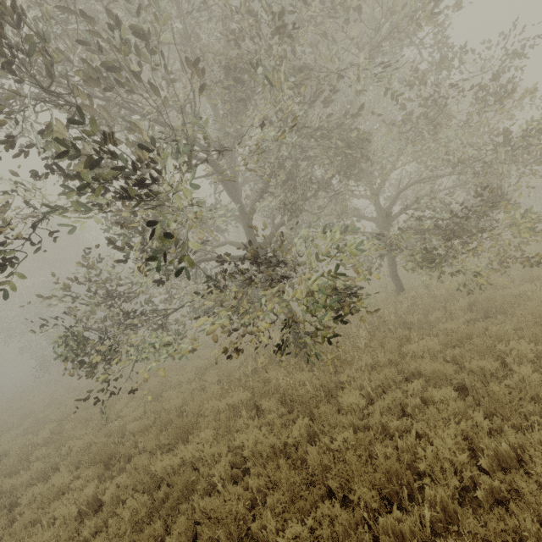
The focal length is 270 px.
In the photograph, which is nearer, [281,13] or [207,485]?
[281,13]

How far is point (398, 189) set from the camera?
1084 cm

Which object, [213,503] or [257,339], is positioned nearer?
[213,503]

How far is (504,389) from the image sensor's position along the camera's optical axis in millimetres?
4844

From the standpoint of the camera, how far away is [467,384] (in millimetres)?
5340

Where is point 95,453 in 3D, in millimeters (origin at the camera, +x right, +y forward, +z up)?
(-4962, 7652, -5153)

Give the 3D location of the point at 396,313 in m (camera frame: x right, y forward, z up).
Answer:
(4.55, 9.80, -1.55)

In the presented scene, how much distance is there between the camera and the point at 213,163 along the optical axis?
8.28m

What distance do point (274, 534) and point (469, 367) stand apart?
469 cm

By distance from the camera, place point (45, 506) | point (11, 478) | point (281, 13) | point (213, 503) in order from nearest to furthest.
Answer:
point (213, 503), point (281, 13), point (45, 506), point (11, 478)

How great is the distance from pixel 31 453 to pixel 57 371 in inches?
817

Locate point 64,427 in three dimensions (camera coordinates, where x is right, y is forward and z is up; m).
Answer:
(-8.54, 11.22, -6.47)

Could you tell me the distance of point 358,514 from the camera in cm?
356

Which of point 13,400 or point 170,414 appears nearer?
point 170,414

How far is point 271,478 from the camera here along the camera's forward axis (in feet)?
14.8

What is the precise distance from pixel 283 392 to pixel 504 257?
6.77m

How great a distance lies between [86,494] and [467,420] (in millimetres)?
7970

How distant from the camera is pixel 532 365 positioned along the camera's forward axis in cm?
512

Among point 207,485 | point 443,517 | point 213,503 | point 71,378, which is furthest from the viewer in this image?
point 71,378

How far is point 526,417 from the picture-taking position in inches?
169

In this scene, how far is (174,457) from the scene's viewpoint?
20.0 ft

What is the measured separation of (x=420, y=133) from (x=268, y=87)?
5.03 m

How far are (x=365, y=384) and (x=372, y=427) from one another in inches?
63.2
